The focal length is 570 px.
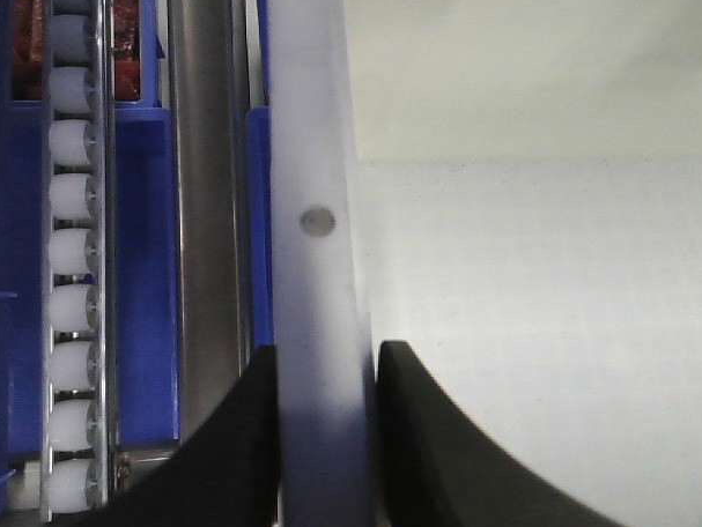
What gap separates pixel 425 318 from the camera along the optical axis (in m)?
0.325

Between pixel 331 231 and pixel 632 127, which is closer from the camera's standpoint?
pixel 331 231

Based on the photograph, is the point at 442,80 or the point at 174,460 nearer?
the point at 174,460

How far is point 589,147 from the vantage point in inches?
13.04

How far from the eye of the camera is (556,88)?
10.33 inches

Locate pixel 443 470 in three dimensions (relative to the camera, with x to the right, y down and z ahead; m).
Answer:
(0.012, 0.027, 0.076)

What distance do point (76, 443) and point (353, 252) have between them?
0.305 metres

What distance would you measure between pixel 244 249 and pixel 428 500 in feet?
0.923

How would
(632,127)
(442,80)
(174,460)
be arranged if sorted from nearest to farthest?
1. (174,460)
2. (442,80)
3. (632,127)

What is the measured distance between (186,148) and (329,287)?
10.79 inches

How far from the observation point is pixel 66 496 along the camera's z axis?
0.329 metres

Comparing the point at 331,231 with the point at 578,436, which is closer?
the point at 331,231

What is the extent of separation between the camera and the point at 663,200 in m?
0.356

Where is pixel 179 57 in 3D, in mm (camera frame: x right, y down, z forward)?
(-107, -129, 352)

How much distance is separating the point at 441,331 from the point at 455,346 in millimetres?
11

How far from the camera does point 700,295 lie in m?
0.349

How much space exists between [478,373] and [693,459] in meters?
0.124

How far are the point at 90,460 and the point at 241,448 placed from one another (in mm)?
310

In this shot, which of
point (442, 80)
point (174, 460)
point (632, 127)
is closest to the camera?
point (174, 460)

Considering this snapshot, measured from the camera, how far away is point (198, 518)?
6.4cm

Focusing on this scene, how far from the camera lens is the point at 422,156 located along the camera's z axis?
322mm

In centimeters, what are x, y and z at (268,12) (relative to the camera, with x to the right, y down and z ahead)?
(-1.6, -4.9, 11.0)

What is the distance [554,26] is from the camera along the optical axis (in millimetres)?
209
